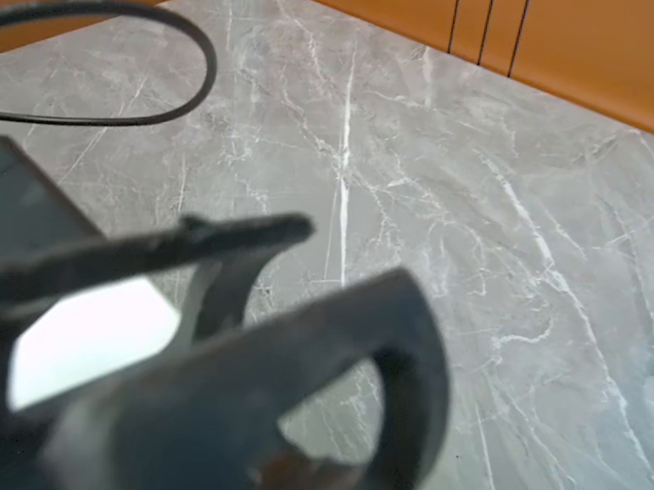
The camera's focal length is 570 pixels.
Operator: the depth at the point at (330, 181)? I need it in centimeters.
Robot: About 43.3 centimeters from the camera.
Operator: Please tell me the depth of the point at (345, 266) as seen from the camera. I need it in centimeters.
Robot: Somewhere near 36.8 centimeters.
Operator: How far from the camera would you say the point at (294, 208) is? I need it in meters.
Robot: It's roughly 0.407 meters from the lens.
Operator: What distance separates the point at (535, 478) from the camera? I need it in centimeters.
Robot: It's about 27.5 centimeters away.
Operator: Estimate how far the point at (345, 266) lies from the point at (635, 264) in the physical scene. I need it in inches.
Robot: 7.1 inches
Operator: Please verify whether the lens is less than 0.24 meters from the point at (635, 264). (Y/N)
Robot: N
